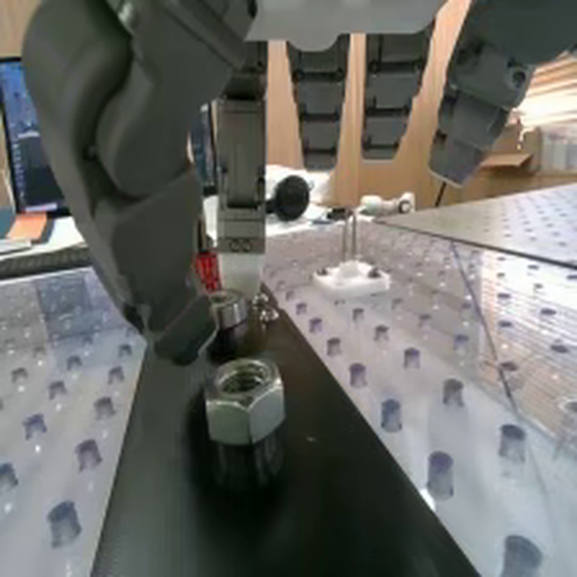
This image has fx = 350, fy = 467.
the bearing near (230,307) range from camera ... 0.145 meters
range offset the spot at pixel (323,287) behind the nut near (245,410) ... 0.144 meters
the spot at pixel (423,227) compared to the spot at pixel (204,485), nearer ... the spot at pixel (204,485)
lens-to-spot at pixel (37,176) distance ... 0.936 meters
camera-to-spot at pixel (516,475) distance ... 0.088 meters
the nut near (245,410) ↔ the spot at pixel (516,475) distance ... 0.069 meters
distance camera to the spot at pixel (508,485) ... 0.086 meters
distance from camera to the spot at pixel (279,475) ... 0.087 meters
